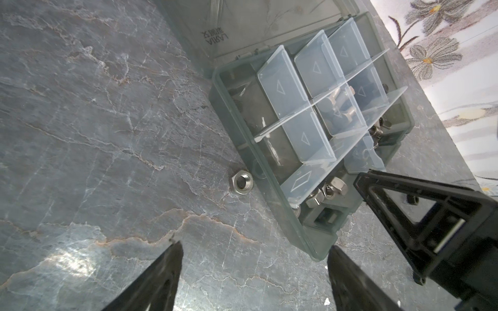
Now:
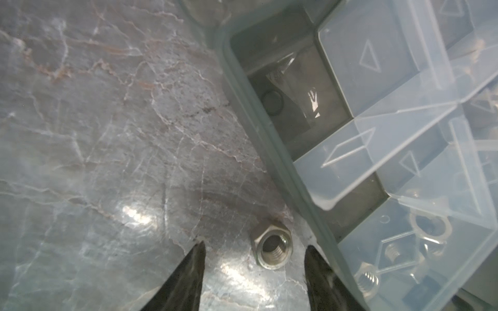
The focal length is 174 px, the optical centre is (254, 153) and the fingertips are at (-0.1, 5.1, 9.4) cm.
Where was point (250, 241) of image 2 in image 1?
[229, 182]
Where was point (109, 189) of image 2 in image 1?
[146, 146]
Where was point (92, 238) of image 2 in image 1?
[134, 174]
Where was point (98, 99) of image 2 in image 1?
[143, 95]
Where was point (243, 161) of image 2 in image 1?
[224, 136]
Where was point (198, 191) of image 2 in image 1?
[198, 151]
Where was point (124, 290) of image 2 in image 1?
[152, 209]
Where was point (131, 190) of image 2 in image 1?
[160, 147]
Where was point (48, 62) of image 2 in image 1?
[117, 74]
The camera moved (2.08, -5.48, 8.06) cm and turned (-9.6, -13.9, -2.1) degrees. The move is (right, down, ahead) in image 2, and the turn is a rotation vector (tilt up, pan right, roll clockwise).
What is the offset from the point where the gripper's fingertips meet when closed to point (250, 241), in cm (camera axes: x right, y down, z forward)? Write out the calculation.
Same point in image 1: (229, 182)
Lens distortion: small
With the camera's turn undone = (229, 182) rotated by (9.6, 13.9, 2.1) degrees = (271, 152)
Disparity in y = 152 - 241 = -89 px
Pixels from centre = 152 - 153 = -1 px
Depth = (focal length * move down - pixels from centre * move ahead) / disparity = (174 * (-5.48) - (-1) * 8.06) / (-89) = (-953.52 - (-8.06)) / (-89) = -945.46 / (-89) = 10.6 cm
Right of the camera ~ -0.2 cm
Down from the camera ~ 5.0 cm
Offset = (right, down, depth) - fingertips = (-0.2, 5.0, 10.6) - (-0.1, 5.1, 9.4) = (-0.1, -0.1, 1.2) cm
Between the fingers? maybe
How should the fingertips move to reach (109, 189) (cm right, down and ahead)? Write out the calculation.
Same point in image 1: (146, 146)
Lens distortion: small
With the camera's turn undone = (146, 146) rotated by (9.6, 13.9, 2.1) degrees = (197, 116)
Disparity in x = 197 - 109 = 88 px
Pixels from centre = 197 - 254 = -57 px
Depth = (focal length * move right - pixels from centre * move ahead) / disparity = (174 * 2.08 - (-57) * 8.06) / 88 = (361.92 - (-459.42)) / 88 = 821.34 / 88 = 9.3 cm
Right of the camera = (x - centre x) * depth / focal length = (109 - 254) * 9.3 / 174 = -7.8 cm
Down from the camera = (y - centre y) * depth / focal length = (189 - 153) * 9.3 / 174 = 1.9 cm
Offset = (right, down, depth) - fingertips = (-7.8, 1.9, 9.3) - (-0.1, 5.1, 9.4) = (-7.7, -3.2, -0.1) cm
Between the fingers? no
